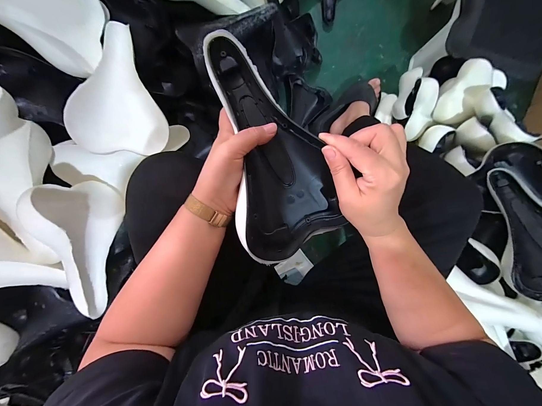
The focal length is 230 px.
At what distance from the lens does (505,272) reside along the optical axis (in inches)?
17.89

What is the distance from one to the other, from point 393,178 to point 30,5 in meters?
0.636

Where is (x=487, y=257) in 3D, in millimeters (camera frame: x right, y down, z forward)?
(447, 112, 471)

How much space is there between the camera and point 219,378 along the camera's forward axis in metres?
0.183

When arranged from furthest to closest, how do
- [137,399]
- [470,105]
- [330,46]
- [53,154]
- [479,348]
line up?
1. [330,46]
2. [470,105]
3. [53,154]
4. [479,348]
5. [137,399]

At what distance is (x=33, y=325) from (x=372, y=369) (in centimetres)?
64.9

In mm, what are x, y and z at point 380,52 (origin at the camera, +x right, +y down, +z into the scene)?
(379, -522, 790)

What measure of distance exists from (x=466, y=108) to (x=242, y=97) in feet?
2.137

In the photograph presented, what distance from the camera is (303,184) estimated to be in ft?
0.944

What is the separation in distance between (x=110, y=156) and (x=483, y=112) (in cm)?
86.3

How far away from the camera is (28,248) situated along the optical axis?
0.403 meters

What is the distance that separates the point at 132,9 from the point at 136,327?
59.3 cm

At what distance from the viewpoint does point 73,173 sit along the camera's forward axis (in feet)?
1.540

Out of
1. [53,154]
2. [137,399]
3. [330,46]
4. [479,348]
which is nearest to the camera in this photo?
[137,399]

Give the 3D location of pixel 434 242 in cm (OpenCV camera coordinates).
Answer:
(28.8, 7.0, 40.2)

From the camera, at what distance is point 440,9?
0.795 m

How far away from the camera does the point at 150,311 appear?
0.240 meters

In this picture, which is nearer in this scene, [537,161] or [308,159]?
[308,159]

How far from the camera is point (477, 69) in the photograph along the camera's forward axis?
57.4 centimetres

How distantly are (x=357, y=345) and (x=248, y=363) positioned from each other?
0.099 meters

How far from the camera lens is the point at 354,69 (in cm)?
78.8

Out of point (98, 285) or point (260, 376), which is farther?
point (98, 285)
